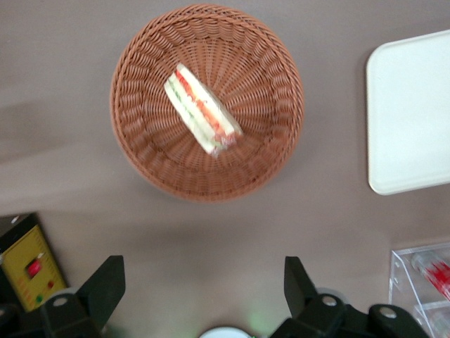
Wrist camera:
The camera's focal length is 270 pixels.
Q: If a hand at the photo's centre reaches for the basket near column 140, row 148, does it go right or left?
A: Left
Q: Suppose a half-photo thumbnail must exclude the part of the basket near column 140, row 148. Which half, left or right, should it show?
A: Right
